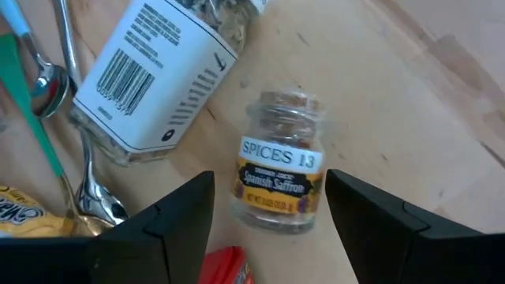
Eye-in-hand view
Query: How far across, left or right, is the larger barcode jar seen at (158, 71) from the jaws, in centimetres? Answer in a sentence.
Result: Centering the tool tip on the larger barcode jar seen at (158, 71) calls for a sideways translation of 5.0 centimetres to the left.
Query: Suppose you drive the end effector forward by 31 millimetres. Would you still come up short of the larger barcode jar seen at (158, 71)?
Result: no
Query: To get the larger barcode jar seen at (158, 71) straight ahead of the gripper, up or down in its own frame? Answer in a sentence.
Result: In gripper coordinates, the vertical direction toward the larger barcode jar seen at (158, 71) is up.
